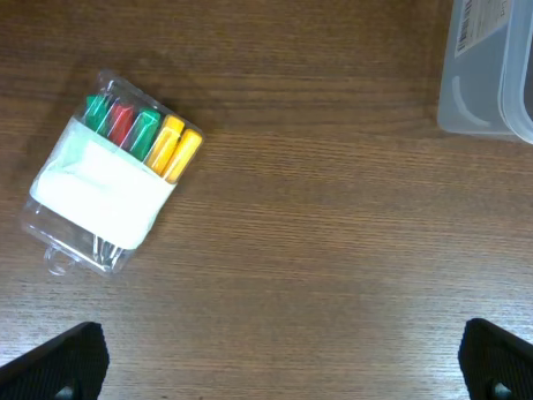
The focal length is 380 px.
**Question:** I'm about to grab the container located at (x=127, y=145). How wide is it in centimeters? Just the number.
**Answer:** 6.9

